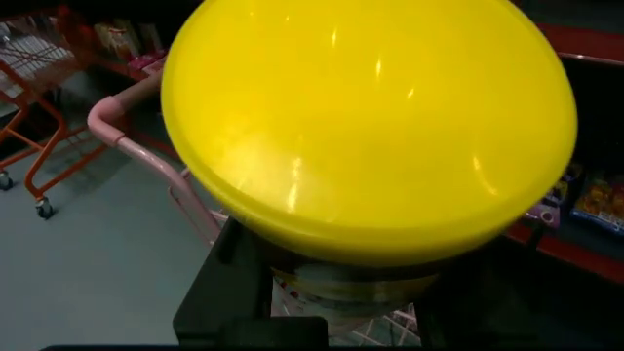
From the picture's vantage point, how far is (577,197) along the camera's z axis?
728mm

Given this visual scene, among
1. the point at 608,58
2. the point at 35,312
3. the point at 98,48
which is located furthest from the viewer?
the point at 98,48

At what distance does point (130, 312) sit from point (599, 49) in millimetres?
1458

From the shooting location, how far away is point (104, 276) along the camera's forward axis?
1287 millimetres

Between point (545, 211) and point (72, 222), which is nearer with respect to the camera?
point (545, 211)

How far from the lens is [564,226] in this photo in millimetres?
699

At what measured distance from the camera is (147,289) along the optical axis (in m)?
1.224

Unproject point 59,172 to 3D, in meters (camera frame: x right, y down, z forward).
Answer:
(-1.363, -0.042, 1.730)

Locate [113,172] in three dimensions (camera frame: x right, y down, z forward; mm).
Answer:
(-1052, -41, 1702)

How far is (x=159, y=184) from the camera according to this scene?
1.590 meters

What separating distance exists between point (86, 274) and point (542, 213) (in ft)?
5.194

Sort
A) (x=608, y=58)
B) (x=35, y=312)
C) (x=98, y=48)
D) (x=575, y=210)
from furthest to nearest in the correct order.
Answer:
(x=98, y=48)
(x=35, y=312)
(x=575, y=210)
(x=608, y=58)

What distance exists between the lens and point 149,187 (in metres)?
1.597

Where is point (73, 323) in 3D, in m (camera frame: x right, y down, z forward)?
(-0.869, 0.526, 1.166)

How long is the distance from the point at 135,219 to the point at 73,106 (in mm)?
1166

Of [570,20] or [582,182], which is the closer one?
[570,20]

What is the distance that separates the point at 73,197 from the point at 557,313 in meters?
2.062

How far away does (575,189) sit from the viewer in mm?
748

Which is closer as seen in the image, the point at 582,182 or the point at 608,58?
the point at 608,58

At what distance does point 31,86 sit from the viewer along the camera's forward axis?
1.435m

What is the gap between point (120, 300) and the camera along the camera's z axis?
1205mm

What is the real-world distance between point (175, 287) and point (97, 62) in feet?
3.711

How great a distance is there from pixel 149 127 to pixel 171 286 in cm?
98.7
